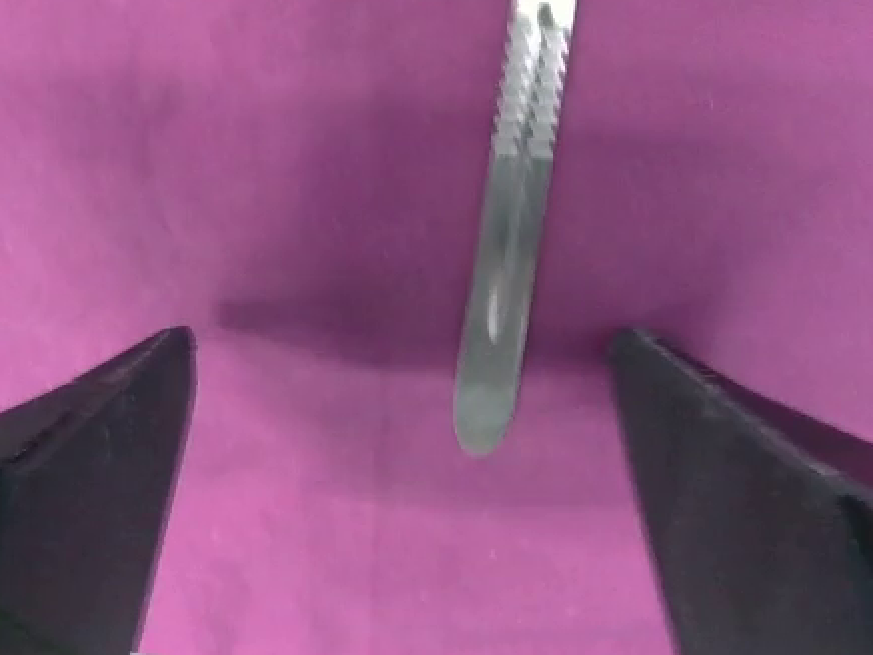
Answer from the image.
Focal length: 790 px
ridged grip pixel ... (530, 98)
